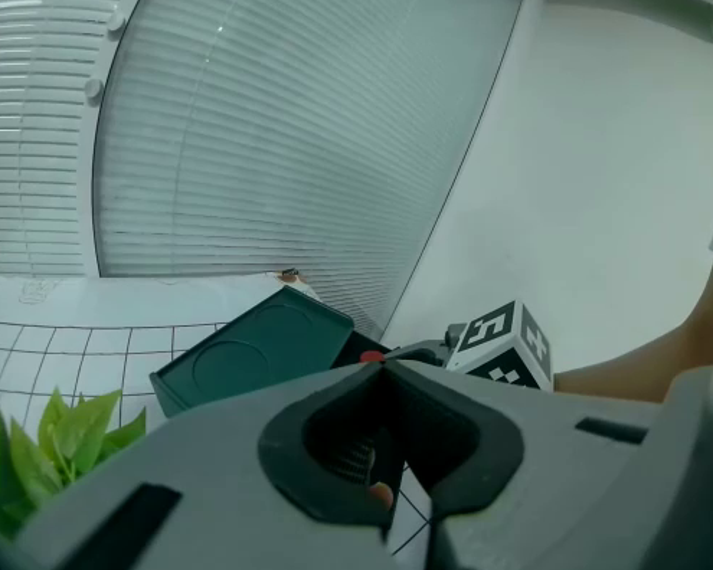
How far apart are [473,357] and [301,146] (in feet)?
1.674

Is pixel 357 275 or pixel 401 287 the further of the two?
pixel 401 287

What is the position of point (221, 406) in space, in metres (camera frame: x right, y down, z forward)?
(-0.049, 0.045, 0.069)

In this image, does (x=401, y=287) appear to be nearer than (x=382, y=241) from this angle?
No

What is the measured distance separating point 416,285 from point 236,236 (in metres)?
0.795

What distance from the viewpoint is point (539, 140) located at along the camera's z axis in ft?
1.760

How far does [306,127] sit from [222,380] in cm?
49.2

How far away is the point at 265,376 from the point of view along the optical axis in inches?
9.33

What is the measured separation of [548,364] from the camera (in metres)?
0.136

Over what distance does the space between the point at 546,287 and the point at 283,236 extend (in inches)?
34.38

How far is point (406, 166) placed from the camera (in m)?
0.632

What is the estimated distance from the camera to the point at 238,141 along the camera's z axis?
35.2 centimetres

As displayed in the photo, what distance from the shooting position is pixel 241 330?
27.5 cm

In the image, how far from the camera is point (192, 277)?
0.434 metres

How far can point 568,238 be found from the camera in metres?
0.535

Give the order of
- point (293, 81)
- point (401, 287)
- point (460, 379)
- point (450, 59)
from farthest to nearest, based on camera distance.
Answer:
point (401, 287) > point (450, 59) > point (293, 81) > point (460, 379)

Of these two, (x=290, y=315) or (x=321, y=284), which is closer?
(x=290, y=315)

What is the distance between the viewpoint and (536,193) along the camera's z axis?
0.591 metres

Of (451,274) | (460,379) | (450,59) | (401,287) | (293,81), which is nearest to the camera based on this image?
(460,379)

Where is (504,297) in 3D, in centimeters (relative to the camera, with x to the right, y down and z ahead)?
(56.2, 6.0, 72.4)

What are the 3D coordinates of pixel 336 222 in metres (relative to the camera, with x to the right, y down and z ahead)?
(-0.060, -0.180, 0.608)

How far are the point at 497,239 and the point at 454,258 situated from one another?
0.648ft

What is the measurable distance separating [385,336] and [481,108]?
1218 millimetres
